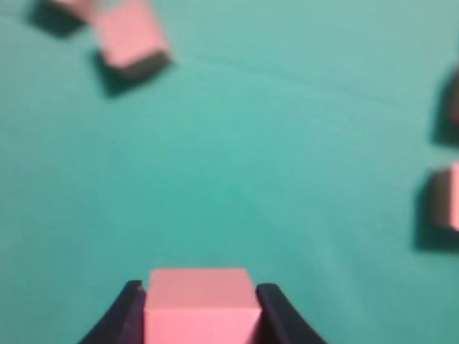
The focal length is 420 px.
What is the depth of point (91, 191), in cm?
26.1
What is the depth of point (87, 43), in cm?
25.8
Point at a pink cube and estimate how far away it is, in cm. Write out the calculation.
Position in the image: (203, 311)
Edges: (145, 339), (257, 339)
Span in the image = 257 - 145 = 112 px
Actual span ≈ 2.7 cm
Depth = focal length * actual span / span in the image = 420 * 2.7 / 112 = 10.1 cm
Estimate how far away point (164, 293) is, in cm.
11.2
